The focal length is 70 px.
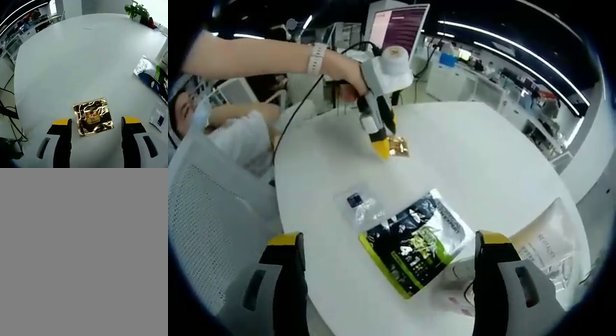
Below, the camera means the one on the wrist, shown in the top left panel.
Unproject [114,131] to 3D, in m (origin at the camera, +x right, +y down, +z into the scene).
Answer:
(0.050, 0.086, 0.104)

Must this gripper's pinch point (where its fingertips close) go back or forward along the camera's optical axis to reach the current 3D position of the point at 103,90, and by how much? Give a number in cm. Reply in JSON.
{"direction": "forward", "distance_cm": 2.3}

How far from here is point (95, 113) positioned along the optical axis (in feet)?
0.414

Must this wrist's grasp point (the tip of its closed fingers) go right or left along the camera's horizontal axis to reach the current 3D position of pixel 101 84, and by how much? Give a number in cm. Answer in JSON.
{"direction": "right", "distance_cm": 1.9}

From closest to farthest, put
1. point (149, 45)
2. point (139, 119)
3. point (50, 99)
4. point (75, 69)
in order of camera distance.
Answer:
point (139, 119) < point (50, 99) < point (75, 69) < point (149, 45)

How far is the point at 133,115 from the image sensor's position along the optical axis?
0.111m

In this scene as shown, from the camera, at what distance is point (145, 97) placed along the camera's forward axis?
0.396 feet

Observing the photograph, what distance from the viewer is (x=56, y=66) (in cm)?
19.7

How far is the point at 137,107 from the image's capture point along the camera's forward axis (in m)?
0.115

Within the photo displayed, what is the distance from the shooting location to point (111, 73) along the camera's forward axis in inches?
6.37

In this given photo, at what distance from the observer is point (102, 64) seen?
0.179 meters

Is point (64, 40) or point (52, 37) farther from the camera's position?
point (52, 37)

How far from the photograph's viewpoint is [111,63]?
0.176 meters

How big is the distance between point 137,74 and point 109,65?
0.079 m

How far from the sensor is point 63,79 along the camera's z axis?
17.2 cm

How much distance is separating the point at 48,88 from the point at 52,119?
0.246 ft

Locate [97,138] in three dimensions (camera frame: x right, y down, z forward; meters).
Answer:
(0.020, 0.096, 0.103)

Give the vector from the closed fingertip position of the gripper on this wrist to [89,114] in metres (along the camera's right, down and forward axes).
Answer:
(-0.010, 0.005, 0.003)

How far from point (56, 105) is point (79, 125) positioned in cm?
6.2

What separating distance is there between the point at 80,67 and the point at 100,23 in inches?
17.17

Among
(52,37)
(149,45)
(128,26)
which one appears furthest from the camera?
(128,26)

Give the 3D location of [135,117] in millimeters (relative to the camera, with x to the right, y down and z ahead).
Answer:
(97, 67, 108)

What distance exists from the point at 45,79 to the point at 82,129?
0.152 m

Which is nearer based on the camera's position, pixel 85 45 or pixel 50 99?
pixel 50 99

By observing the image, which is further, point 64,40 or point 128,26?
point 128,26

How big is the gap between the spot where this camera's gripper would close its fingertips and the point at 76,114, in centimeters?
3.3

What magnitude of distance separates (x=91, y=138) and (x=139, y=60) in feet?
0.795
